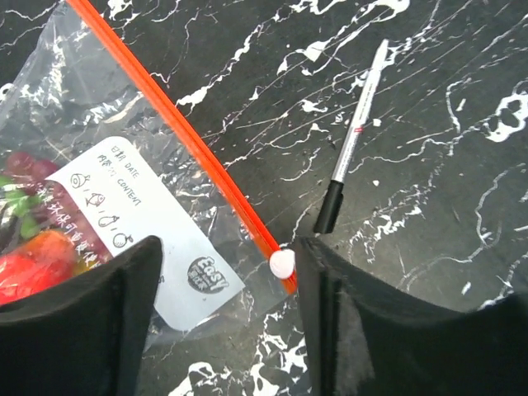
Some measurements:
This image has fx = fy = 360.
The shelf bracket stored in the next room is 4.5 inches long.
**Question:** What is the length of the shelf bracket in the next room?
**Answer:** 4.5 inches

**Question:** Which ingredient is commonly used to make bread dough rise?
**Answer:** Yeast

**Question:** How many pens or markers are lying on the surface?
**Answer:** There is one.

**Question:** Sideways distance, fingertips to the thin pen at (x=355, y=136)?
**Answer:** 9.5 centimetres right

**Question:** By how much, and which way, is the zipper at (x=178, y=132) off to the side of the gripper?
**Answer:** 3.6 centimetres left

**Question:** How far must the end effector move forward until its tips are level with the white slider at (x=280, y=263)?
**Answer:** 2.4 centimetres

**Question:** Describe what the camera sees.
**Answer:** A clear plastic bag with an orange strip along its edge lies on a dark, marble-patterned surface with colorful items and a white label inside. A slim white pen with a black end lies to the right of the bag. Two dark gripper fingers reach in from the bottom, near a small white piece on the orange strip.

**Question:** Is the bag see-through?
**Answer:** Yes, it's clear plastic.

